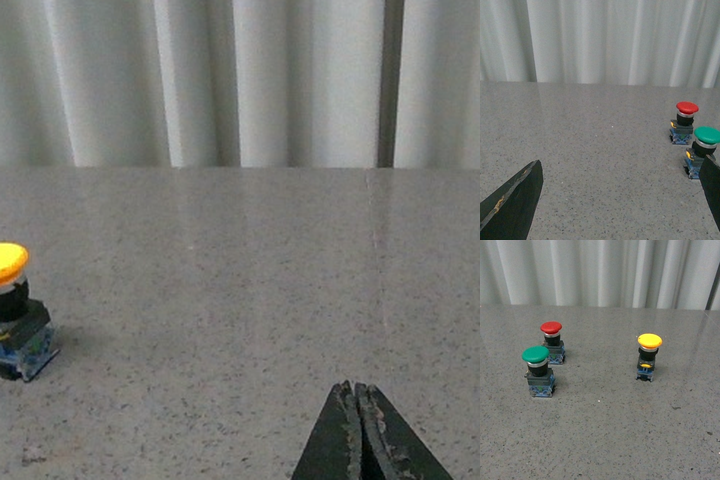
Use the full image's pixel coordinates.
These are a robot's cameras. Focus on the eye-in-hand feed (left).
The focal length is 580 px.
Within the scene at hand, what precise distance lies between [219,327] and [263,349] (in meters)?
0.038

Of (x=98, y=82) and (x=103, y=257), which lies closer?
(x=103, y=257)

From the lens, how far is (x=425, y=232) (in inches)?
19.61

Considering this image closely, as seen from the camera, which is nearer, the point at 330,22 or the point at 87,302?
the point at 87,302

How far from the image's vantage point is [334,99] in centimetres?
63.6

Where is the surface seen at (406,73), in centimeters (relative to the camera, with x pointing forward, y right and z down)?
(60.6, 17.5, -17.4)

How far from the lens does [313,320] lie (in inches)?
15.34

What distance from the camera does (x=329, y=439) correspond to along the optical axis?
79 millimetres

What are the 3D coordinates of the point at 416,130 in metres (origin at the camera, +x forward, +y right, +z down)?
(0.631, 0.194, -0.120)

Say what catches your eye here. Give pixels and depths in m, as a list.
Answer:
- yellow button [3, 306]: 0.331 m

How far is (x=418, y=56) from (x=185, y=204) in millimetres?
283

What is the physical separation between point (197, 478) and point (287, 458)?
0.045 metres

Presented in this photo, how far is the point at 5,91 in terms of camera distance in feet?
2.271

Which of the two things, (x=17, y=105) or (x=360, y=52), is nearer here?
(x=360, y=52)

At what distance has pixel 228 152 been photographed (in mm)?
706

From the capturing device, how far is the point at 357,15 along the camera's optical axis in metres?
0.589

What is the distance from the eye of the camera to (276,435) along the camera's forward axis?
299 millimetres

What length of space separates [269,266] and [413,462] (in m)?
0.385
